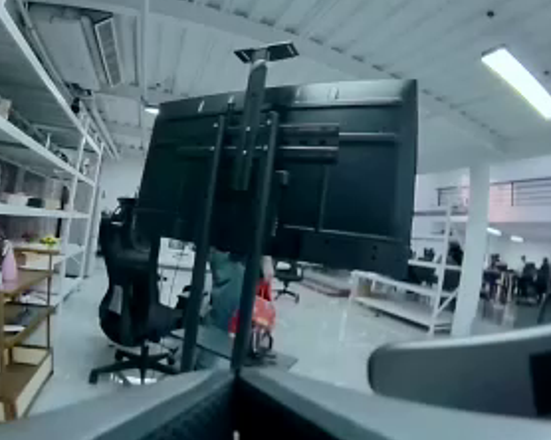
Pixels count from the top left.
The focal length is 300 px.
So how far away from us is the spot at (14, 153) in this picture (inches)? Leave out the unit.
68
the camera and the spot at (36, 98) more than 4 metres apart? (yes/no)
No
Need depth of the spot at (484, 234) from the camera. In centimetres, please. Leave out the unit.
408
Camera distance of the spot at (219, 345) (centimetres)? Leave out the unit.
105
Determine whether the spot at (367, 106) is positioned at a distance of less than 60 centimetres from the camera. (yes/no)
No
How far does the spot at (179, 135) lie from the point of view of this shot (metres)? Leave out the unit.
1.31
